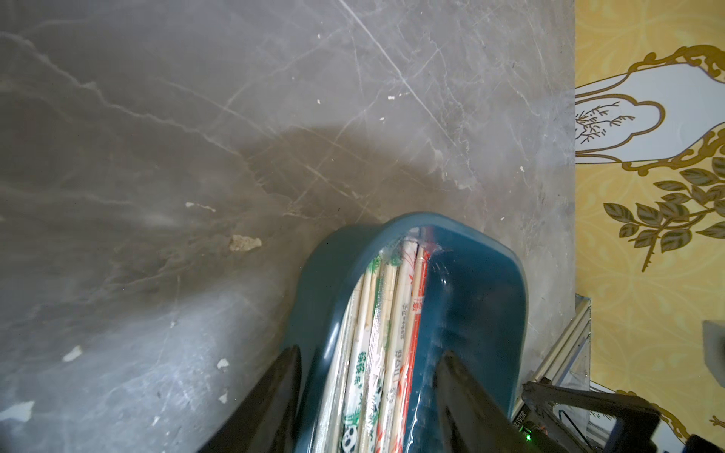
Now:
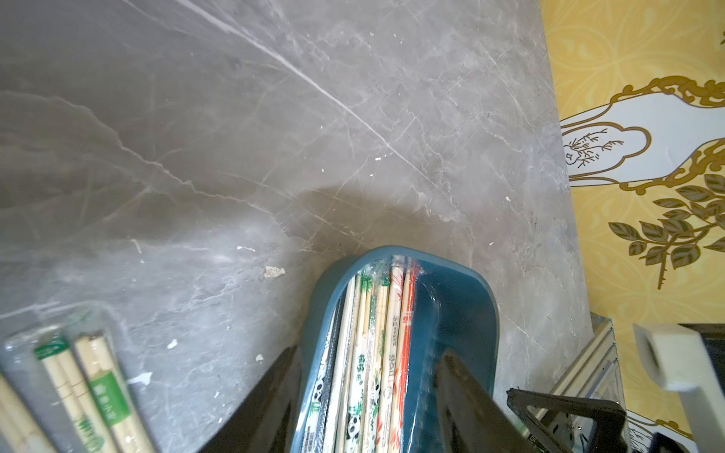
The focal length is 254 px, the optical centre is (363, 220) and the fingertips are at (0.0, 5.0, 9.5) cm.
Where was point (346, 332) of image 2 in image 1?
[345, 325]
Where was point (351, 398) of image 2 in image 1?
[347, 405]
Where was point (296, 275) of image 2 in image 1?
[277, 248]
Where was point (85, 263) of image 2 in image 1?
out of view
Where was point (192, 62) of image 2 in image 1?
out of view
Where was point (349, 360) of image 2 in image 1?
[346, 359]
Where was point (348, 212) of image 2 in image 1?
[350, 165]
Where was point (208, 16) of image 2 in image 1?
out of view
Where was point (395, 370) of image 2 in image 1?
[400, 368]
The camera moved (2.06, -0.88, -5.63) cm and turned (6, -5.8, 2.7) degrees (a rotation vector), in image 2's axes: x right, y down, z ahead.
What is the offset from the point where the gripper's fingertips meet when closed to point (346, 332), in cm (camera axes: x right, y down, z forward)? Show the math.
Same point in image 1: (345, 325)
Lens distortion: small
Corrected for the turn = (345, 325) rotated by (-6, 5.8, -2.7) degrees = (376, 358)
Parallax in x = 376 - 346 = 30 px
Pixels from centre = 376 - 363 = 13 px
Depth = (focal length * move right - pixels from centre * move ahead) / parallax = (254 * 2.06 - 13 * (-5.63)) / 30 = (523.24 - (-73.19)) / 30 = 596.43 / 30 = 19.9 cm
Right of the camera ~ -1.3 cm
Down from the camera ~ 8.3 cm
Offset = (right, down, depth) - fingertips = (-1.3, 8.3, 19.9) - (0.0, 5.0, 9.5) = (-1.3, 3.3, 10.4) cm
Between the fingers? no
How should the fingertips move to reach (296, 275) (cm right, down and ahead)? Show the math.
Same point in image 1: (277, 248)
Lens distortion: small
Corrected for the turn = (277, 248) rotated by (-6, 5.8, -2.7) degrees = (306, 278)
Parallax in x = 306 - 296 = 10 px
Pixels from centre = 306 - 363 = -57 px
Depth = (focal length * move right - pixels from centre * move ahead) / parallax = (254 * 2.06 - (-57) * (-5.63)) / 10 = (523.24 - 320.91) / 10 = 202.33 / 10 = 20.2 cm
Right of the camera ~ -5.4 cm
Down from the camera ~ 4.1 cm
Offset = (right, down, depth) - fingertips = (-5.4, 4.1, 20.2) - (0.0, 5.0, 9.5) = (-5.4, -0.9, 10.7) cm
Between the fingers? no
